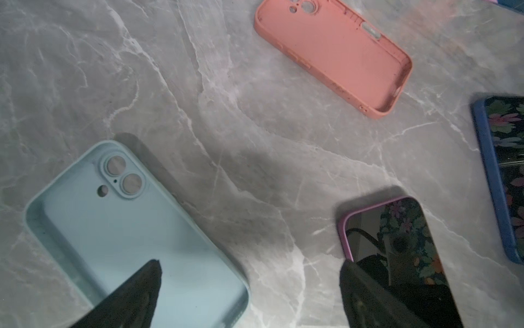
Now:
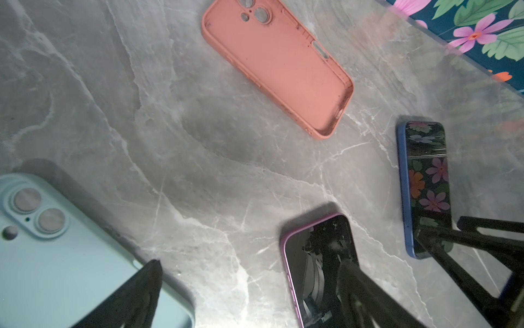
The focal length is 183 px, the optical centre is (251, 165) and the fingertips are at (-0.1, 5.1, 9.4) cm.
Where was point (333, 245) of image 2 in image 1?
[403, 234]
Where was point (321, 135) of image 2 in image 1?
[379, 112]
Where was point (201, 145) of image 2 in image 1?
[254, 123]
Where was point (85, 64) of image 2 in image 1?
[162, 59]
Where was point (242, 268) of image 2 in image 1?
[297, 248]
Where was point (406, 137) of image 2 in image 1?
[487, 116]
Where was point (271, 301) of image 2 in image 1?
[330, 289]
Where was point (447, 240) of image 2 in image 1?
out of view
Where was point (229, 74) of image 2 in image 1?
[279, 60]
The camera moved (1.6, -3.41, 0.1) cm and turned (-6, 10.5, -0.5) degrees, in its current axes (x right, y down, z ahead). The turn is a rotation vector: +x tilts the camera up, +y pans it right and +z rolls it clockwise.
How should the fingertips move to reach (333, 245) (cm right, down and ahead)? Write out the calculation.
In image 1: (403, 234)
Lens distortion: small
Without the rotation = (403, 234) rotated by (6, -10.5, 0.5) degrees = (349, 207)
Shift in y = 207 - 245 = -38 px
Pixels from centre = 207 - 165 = 42 px
Depth = (focal length * move down - pixels from centre * move ahead) / shift = (183 * (-3.41) - 42 * 0.1) / (-38) = (-624.03 - 4.2) / (-38) = -628.23 / (-38) = 16.5 cm
Right of the camera ~ 7.5 cm
Down from the camera ~ 6.8 cm
Offset = (right, down, depth) - fingertips = (7.5, 6.8, 16.5) - (-0.1, 5.1, 9.4) = (7.6, 1.7, 7.1) cm
Between the fingers? no
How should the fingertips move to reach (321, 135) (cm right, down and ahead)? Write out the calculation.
In image 1: (379, 112)
Lens distortion: small
Without the rotation = (379, 112) rotated by (6, -10.5, 0.5) degrees = (338, 98)
Shift in y = 98 - 135 = -37 px
Pixels from centre = 98 - 165 = -67 px
Depth = (focal length * move down - pixels from centre * move ahead) / shift = (183 * (-3.41) - (-67) * 0.1) / (-37) = (-624.03 - (-6.7)) / (-37) = -617.33 / (-37) = 16.7 cm
Right of the camera = (x - centre x) * depth / focal length = (321 - 251) * 16.7 / 183 = 6.4 cm
Down from the camera = (y - centre y) * depth / focal length = (135 - 165) * 16.7 / 183 = -2.7 cm
Offset = (right, down, depth) - fingertips = (6.4, -2.7, 16.7) - (-0.1, 5.1, 9.4) = (6.5, -7.8, 7.3) cm
Between the fingers? no
